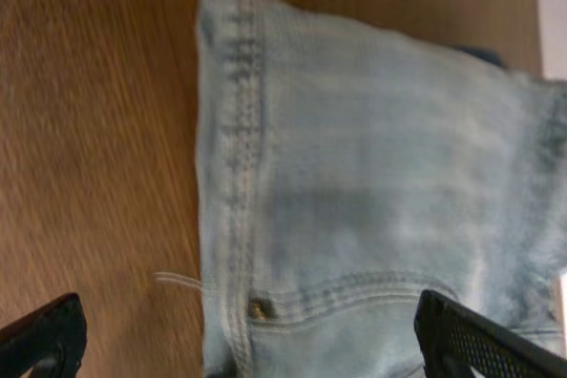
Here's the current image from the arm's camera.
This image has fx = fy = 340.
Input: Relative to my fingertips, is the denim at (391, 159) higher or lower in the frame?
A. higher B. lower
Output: A. higher
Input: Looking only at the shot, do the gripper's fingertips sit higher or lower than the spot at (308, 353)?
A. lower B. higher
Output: B. higher
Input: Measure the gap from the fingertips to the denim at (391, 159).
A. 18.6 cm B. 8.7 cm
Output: B. 8.7 cm
